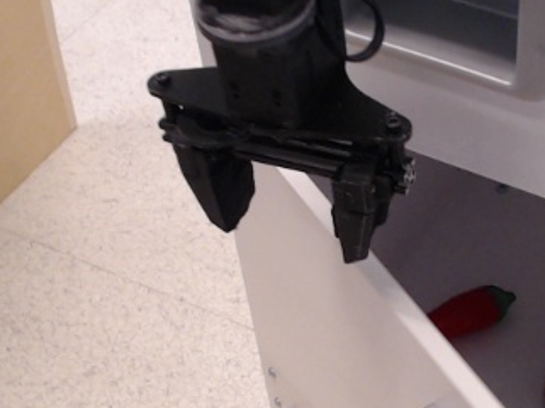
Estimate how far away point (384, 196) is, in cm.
40.4
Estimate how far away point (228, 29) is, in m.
0.33
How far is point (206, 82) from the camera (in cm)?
38.2
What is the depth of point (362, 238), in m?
0.39
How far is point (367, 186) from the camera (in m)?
0.37
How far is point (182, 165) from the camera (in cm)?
39.4
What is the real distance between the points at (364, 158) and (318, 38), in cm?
4.5
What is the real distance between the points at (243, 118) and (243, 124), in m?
0.003
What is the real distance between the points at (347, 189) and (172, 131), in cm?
7.6
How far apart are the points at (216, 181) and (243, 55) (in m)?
0.07
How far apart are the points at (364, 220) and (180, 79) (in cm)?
8.6
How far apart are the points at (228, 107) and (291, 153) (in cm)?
3.0
